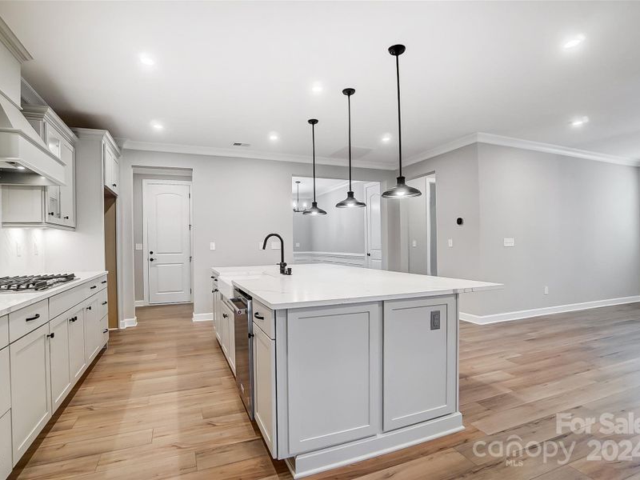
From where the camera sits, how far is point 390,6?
208 cm

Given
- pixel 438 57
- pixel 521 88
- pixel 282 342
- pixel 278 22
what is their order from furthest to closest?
pixel 521 88 → pixel 438 57 → pixel 278 22 → pixel 282 342

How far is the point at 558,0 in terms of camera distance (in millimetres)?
2079

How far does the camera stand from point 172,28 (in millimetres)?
2219

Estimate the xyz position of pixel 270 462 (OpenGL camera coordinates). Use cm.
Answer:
(-28, -122, -181)

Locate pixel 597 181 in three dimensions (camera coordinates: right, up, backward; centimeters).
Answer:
(483, 102, -589)

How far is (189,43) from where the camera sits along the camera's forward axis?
2.39 metres

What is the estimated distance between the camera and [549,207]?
209 inches

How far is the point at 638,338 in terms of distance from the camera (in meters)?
4.02

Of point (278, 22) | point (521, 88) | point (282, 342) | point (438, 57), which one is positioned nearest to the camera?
point (282, 342)

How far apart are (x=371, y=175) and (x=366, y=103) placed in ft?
9.31

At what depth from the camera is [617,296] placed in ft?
20.1

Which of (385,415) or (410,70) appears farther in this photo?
(410,70)

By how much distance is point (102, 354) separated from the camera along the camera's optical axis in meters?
3.51

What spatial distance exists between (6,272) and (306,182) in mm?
6334

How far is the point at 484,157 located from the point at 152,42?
428 cm

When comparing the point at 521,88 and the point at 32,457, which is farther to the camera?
the point at 521,88

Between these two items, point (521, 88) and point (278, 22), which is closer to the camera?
point (278, 22)

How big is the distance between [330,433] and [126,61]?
3056mm

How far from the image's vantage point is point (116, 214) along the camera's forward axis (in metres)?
4.49

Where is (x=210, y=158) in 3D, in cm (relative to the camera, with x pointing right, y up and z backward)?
(-173, 128, -510)

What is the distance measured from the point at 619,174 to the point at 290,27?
6.92 m

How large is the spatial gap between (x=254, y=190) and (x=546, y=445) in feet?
15.1
